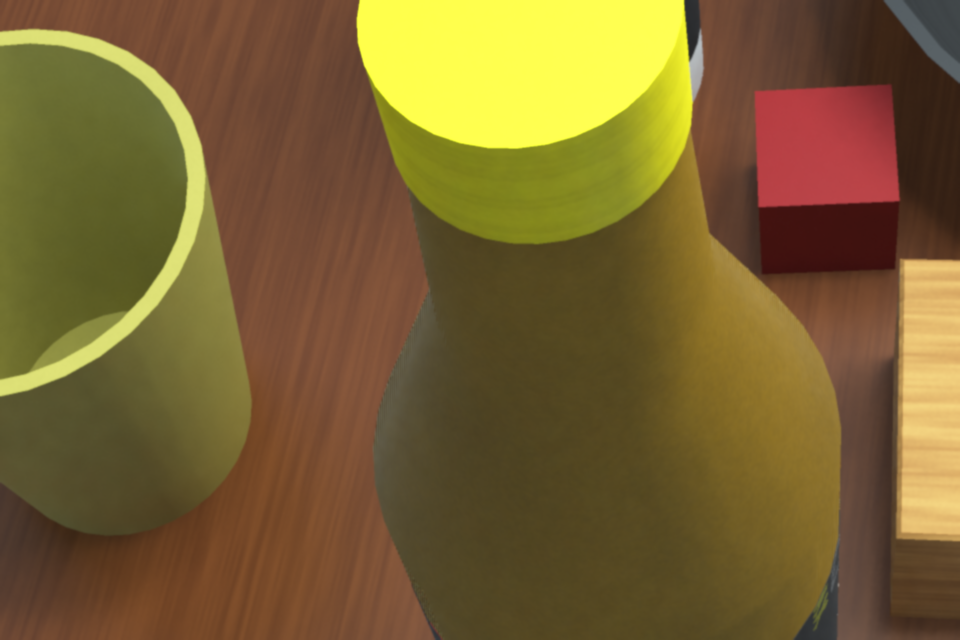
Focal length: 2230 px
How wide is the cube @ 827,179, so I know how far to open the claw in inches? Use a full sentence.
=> Side to side, the width of the cube @ 827,179 is about 1.0 in.
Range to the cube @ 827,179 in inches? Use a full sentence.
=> In this image, the depth of the cube @ 827,179 is roughly 16.8 in.
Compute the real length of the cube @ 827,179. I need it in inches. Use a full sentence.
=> From one end to the other, the cube @ 827,179 is roughly 1.5 in.
